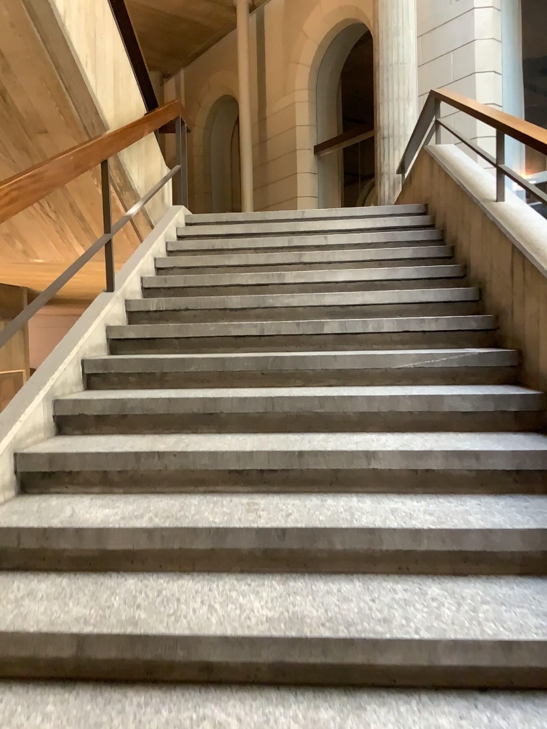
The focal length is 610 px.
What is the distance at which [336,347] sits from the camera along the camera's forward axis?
2.88 m

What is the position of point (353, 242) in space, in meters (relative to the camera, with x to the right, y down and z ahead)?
(0.55, -0.78, 4.14)

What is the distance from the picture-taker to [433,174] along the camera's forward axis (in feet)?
13.8

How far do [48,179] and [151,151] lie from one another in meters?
2.44

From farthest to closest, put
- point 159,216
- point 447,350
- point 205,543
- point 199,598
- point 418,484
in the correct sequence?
point 159,216
point 447,350
point 418,484
point 205,543
point 199,598

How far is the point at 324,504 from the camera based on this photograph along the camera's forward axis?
1.91 meters

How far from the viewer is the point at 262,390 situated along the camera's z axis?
2.61 m

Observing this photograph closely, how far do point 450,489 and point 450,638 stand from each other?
2.22 feet

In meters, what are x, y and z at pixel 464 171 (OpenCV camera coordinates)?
(1.28, -1.24, 4.05)

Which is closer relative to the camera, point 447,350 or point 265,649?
point 265,649

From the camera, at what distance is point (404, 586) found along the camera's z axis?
5.42 feet

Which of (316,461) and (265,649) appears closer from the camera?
(265,649)

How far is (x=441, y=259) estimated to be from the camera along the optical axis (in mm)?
3863

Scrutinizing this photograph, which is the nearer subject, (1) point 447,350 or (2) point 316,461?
(2) point 316,461

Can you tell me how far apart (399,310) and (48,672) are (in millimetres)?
2363

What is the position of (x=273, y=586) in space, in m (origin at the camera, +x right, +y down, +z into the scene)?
(0.00, 0.64, 1.68)

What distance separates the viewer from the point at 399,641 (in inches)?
55.9

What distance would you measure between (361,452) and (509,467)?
1.61 ft

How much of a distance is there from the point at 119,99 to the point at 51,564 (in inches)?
118

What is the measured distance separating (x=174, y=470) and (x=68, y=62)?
2.56 metres

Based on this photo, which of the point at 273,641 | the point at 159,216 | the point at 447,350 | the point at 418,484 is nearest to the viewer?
the point at 273,641

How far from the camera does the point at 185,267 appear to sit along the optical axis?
390cm

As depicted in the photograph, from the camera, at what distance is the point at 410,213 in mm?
4594
